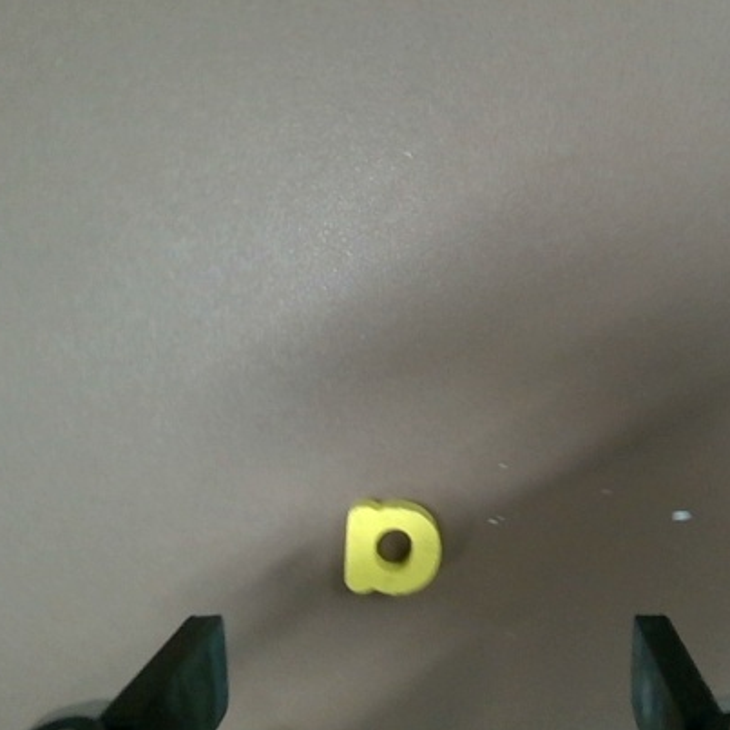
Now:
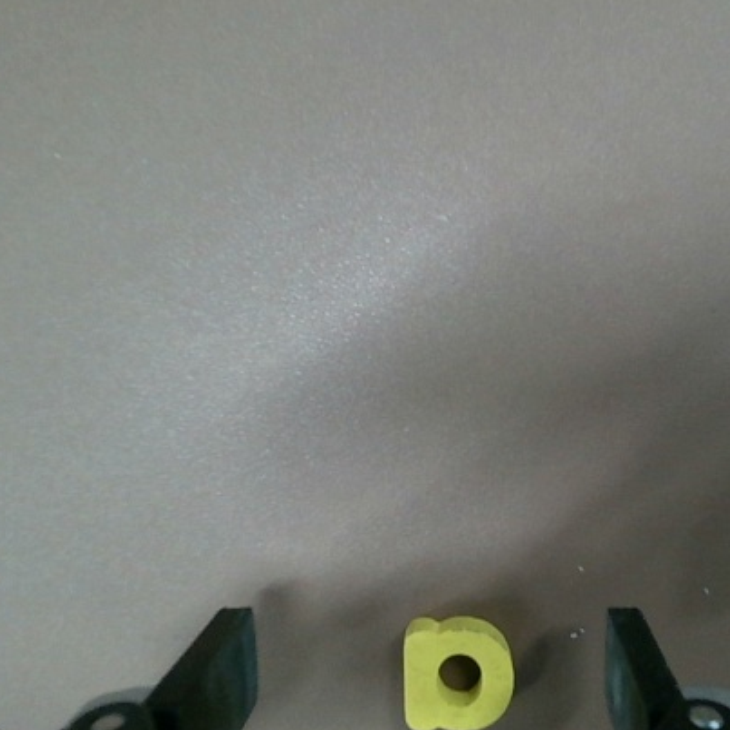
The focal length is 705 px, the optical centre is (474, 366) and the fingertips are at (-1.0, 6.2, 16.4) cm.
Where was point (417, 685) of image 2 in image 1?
[357, 553]
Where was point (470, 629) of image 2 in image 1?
[405, 508]
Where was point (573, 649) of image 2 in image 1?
[492, 532]
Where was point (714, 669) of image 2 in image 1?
[604, 557]
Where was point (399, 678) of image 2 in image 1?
[342, 548]
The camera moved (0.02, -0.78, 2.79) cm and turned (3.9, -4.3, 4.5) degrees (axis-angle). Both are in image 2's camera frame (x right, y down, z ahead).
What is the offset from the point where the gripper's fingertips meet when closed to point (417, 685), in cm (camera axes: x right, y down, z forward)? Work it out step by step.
Same point in image 1: (357, 553)
Lens distortion: small
With the camera's turn undone = (357, 553) rotated by (-3.9, 4.3, -4.5) degrees = (426, 610)
Shift in y = 610 - 685 = -75 px
Pixels from centre = 610 - 366 = 244 px
Depth = (focal length * move down - pixels from centre * move ahead) / shift = (705 * (-0.78) - 244 * 2.79) / (-75) = (-549.9 - 680.76) / (-75) = -1230.66 / (-75) = 16.4 cm
Right of the camera = (x - centre x) * depth / focal length = (417 - 474) * 16.4 / 705 = -1.3 cm
Down from the camera = (y - centre y) * depth / focal length = (685 - 366) * 16.4 / 705 = 7.4 cm
Offset = (right, down, depth) - fingertips = (-1.3, 7.4, 16.4) - (-1.0, 6.2, 16.4) = (-0.3, 1.2, 0.0) cm
Is that point where the fingertips would close? maybe
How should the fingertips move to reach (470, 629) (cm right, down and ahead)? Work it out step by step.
Same point in image 1: (405, 508)
Lens distortion: small
With the camera's turn undone = (405, 508) rotated by (-3.9, 4.3, -4.5) degrees = (471, 561)
Shift in y = 561 - 629 = -68 px
Pixels from centre = 561 - 366 = 195 px
Depth = (focal length * move down - pixels from centre * move ahead) / shift = (705 * (-0.78) - 195 * 2.79) / (-68) = (-549.9 - 544.05) / (-68) = -1093.95 / (-68) = 16.1 cm
Right of the camera = (x - centre x) * depth / focal length = (470 - 474) * 16.1 / 705 = -0.1 cm
Down from the camera = (y - centre y) * depth / focal length = (629 - 366) * 16.1 / 705 = 6.0 cm
Offset = (right, down, depth) - fingertips = (-0.1, 6.0, 16.1) - (-1.0, 6.2, 16.4) = (0.9, -0.2, -0.3) cm
Is that point where the fingertips would close? yes
